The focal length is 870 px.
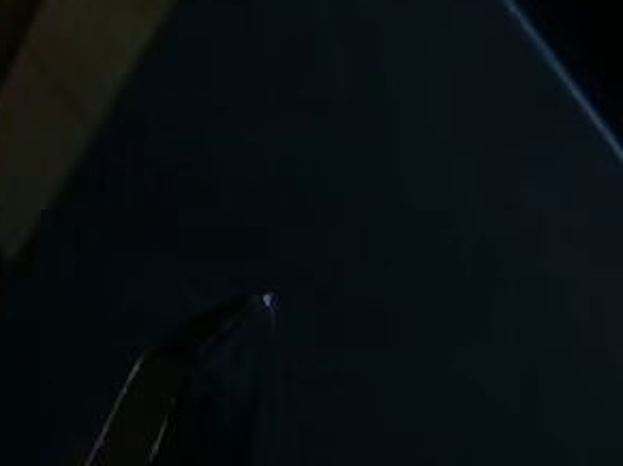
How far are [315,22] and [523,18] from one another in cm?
5.4

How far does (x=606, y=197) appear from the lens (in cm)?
16.6

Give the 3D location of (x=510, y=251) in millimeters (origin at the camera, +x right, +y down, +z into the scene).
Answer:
(44, 4, 188)

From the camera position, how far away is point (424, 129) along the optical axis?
18.9cm

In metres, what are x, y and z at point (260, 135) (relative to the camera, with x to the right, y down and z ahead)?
(-0.013, -0.026, 0.228)

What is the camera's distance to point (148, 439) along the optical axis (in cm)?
8.2

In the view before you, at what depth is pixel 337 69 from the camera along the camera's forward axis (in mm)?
198

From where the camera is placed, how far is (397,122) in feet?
0.634

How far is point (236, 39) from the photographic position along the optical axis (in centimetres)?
21.7

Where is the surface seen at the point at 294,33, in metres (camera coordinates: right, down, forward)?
(-0.004, -0.047, 0.202)

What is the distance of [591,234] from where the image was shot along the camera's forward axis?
0.565 feet

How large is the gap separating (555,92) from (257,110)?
8.6 cm

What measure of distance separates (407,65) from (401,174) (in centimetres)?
2.8

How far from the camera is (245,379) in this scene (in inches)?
4.24

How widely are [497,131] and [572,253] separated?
0.100 feet

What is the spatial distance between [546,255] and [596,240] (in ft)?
0.044

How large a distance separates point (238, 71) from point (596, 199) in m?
0.099

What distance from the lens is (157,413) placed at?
85 mm
